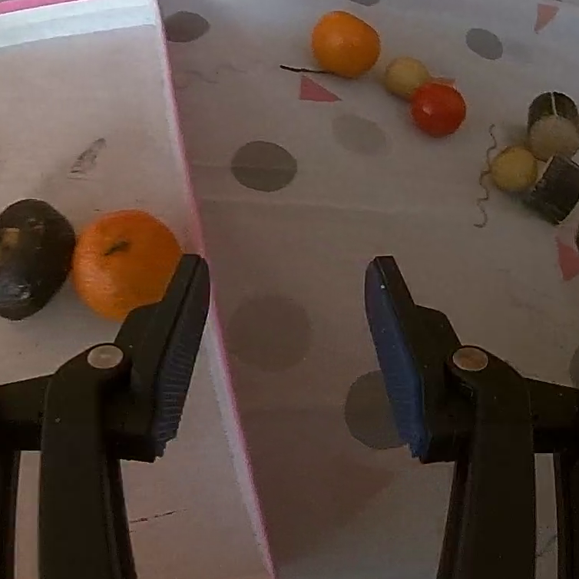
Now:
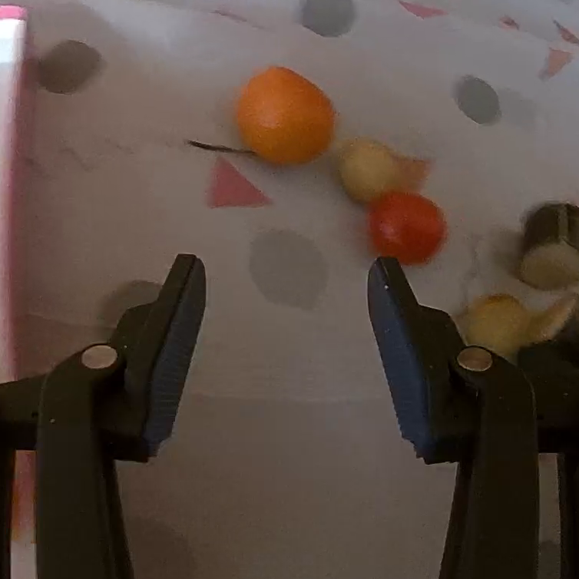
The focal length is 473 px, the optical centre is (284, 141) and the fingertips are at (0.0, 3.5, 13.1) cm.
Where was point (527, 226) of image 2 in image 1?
[530, 114]
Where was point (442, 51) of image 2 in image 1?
[454, 8]
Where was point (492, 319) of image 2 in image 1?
[508, 161]
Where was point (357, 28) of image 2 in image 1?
out of view
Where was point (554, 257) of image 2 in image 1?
[551, 126]
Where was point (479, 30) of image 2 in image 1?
out of view
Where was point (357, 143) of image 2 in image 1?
[398, 59]
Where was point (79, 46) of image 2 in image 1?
[188, 14]
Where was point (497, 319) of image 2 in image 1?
[511, 160]
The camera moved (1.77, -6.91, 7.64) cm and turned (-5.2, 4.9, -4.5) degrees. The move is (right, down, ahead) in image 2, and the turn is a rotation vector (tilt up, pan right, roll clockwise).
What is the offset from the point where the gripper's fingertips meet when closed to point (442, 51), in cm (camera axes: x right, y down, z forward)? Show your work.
Same point in image 1: (454, 8)
Lens distortion: too large to triangulate
Depth by eye: about 26.1 cm
Right of the camera: about 9.2 cm
Down from the camera: about -5.2 cm
From the fingertips = (right, down, depth) - fingertips = (9.2, -5.2, 26.1) - (0.0, 3.5, 13.1) = (9.2, -8.7, 13.0) cm
Between the fingers? no
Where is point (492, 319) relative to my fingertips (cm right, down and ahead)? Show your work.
Same point in image 1: (508, 161)
Lens distortion: too large to triangulate
Depth by eye: about 15.7 cm
Right of the camera: about 7.9 cm
Down from the camera: about 6.7 cm
From the fingertips = (right, down, depth) - fingertips = (7.9, 6.7, 15.7) - (0.0, 3.5, 13.1) = (7.9, 3.2, 2.6) cm
Between the fingers? no
